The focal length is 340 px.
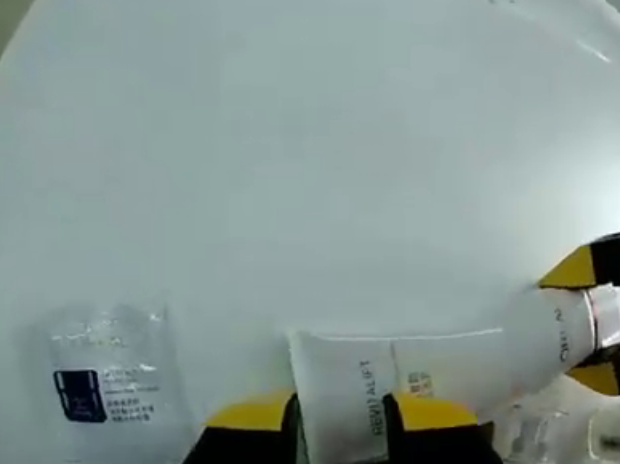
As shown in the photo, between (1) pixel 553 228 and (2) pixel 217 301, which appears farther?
(1) pixel 553 228

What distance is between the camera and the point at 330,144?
0.517 ft

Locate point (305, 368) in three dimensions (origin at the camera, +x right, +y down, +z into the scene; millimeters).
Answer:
(-2, 50, 116)

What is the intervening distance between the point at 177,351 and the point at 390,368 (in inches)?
3.19

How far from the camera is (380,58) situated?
186mm

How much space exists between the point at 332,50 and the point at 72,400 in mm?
220

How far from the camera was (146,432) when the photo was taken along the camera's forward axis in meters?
0.103

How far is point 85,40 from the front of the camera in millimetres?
152

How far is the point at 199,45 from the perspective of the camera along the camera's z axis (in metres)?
0.163

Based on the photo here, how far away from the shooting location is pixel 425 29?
0.208 meters

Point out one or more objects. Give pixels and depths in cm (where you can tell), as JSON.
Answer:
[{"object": "tube", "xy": [428, 381], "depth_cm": 11.4}, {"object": "small clear sachet", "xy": [108, 373]}]

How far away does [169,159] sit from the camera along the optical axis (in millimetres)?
140

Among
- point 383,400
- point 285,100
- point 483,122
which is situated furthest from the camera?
point 483,122

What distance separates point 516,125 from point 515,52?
10.6cm

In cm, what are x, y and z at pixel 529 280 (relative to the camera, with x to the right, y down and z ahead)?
(12.1, 2.7, 15.8)

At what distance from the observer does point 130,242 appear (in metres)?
0.125

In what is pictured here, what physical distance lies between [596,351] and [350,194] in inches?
6.20

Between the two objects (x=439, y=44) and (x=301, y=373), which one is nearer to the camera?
(x=301, y=373)
